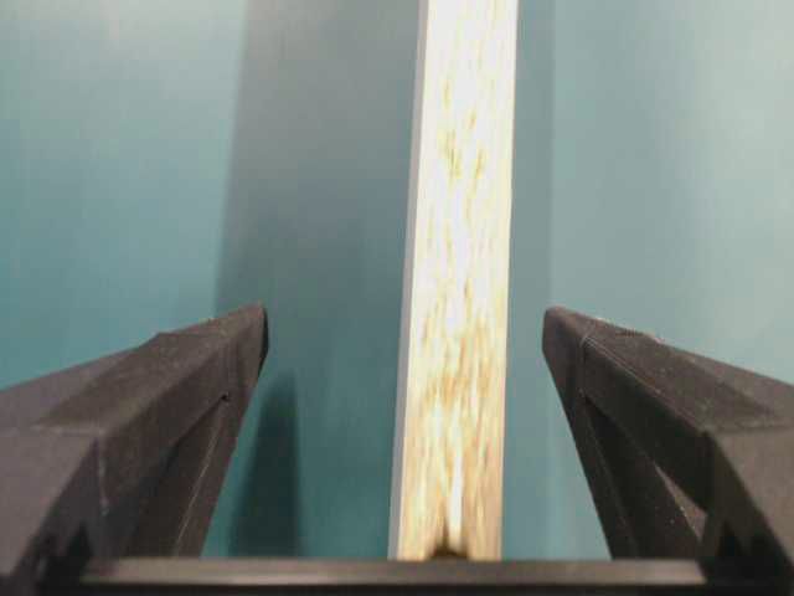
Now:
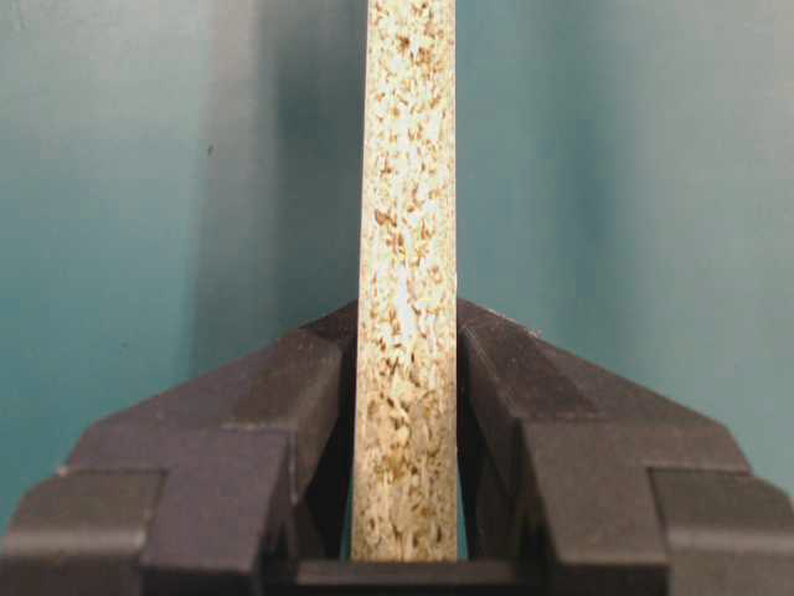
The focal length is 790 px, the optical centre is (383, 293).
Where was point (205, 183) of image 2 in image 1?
[251, 121]
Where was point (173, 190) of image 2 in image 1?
[219, 126]
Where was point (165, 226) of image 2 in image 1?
[210, 161]
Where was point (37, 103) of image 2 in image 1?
[87, 32]
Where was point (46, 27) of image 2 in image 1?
out of view
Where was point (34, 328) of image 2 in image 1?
[76, 252]
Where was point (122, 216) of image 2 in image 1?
[167, 148]
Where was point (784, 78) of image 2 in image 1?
out of view
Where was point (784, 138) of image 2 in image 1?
out of view
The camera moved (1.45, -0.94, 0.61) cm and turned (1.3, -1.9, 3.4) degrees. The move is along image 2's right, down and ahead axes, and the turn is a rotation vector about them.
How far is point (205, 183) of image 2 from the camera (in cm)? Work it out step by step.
In image 1: (251, 121)
Lens distortion: small
Corrected for the turn = (251, 121) rotated by (-1.3, 1.9, -3.4) degrees = (269, 148)
Parallax in x = 269 - 205 = 64 px
Pixels from centre = 269 - 383 = -114 px
Depth = (focal length × move right - pixels from centre × move ahead) / parallax = (790 × 1.45 - (-114) × 0.61) / 64 = (1145.5 - (-69.54)) / 64 = 1215.04 / 64 = 19.0 cm
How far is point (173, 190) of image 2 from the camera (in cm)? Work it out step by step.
In image 1: (219, 126)
Lens distortion: small
Corrected for the turn = (219, 126) rotated by (-1.3, 1.9, -3.4) degrees = (238, 155)
Parallax in x = 238 - 173 = 65 px
Pixels from centre = 238 - 383 = -145 px
Depth = (focal length × move right - pixels from centre × move ahead) / parallax = (790 × 1.45 - (-145) × 0.61) / 65 = (1145.5 - (-88.45)) / 65 = 1233.95 / 65 = 19.0 cm
